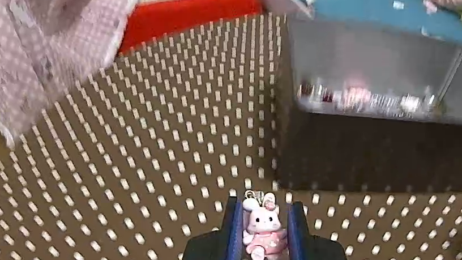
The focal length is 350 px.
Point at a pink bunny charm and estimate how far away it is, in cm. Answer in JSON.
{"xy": [265, 235], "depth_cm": 12.0}
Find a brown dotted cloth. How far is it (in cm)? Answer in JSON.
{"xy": [133, 166], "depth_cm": 20.5}
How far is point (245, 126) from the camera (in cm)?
24.0
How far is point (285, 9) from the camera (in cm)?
115.6
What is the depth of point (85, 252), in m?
0.16
